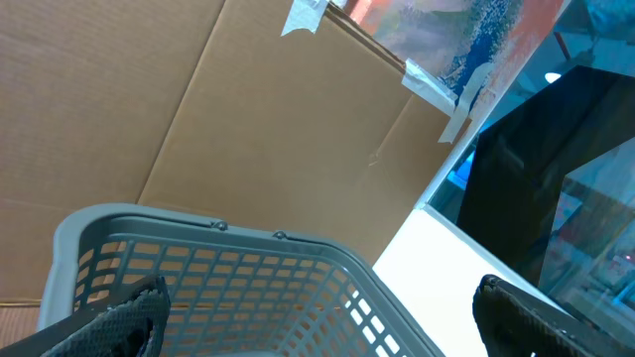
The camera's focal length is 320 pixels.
Tell me whether the grey basket at [199, 243] sits left of the fingers. Answer yes or no. Yes.
How much more must the gripper move forward for its fingers to be level with the grey basket at [199, 243] (centimetres)? Round it. 26
